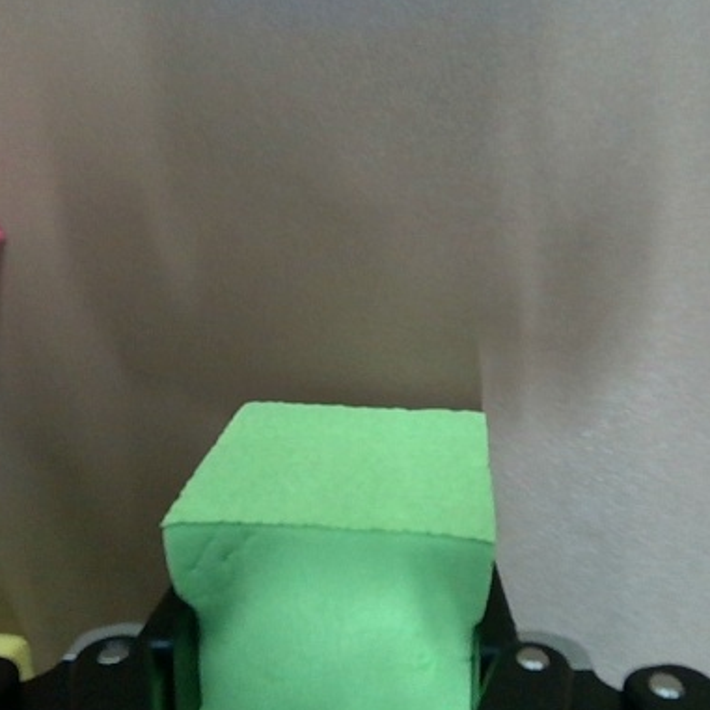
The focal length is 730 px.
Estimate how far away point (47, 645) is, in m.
0.233
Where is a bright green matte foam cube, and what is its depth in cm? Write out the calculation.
Pixel: (330, 532)
Edge pixels: (179, 592), (487, 592)
Size in the image = 487 - 179 = 308 px
Physical size ~ 5.6 cm
Depth = focal length * physical size / size in the image = 730 * 5.6 / 308 = 13.3 cm
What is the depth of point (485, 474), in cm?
14.6
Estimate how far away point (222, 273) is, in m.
0.186
